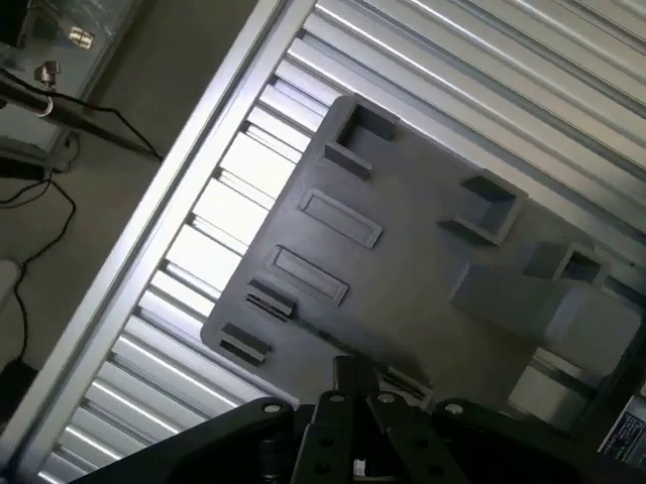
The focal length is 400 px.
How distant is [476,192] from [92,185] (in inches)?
46.40

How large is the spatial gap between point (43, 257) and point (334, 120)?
121.3 centimetres

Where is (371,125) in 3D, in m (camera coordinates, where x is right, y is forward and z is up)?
(0.034, 0.272, 0.083)

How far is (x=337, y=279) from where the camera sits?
27.7cm

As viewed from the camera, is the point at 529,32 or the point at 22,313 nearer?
the point at 529,32

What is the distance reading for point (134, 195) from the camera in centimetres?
114.6

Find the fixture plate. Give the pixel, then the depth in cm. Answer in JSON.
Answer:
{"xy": [404, 263], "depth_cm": 28.3}

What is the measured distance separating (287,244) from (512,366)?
0.19m

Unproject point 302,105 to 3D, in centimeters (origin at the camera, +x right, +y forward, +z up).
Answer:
(-1.5, 29.3, 10.4)

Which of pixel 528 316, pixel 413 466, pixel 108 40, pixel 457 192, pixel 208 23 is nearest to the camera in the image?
pixel 413 466

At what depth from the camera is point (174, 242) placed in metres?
0.30

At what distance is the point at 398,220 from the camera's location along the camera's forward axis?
0.28m

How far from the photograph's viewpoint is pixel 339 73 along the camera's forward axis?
29.2cm

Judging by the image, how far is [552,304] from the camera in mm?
156

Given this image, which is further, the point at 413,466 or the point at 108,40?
the point at 108,40

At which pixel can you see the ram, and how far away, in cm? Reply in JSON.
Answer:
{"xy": [402, 381], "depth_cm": 26.2}

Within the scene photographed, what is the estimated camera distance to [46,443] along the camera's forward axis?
0.29 metres

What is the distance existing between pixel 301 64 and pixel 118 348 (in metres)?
0.25

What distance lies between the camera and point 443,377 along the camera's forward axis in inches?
11.28
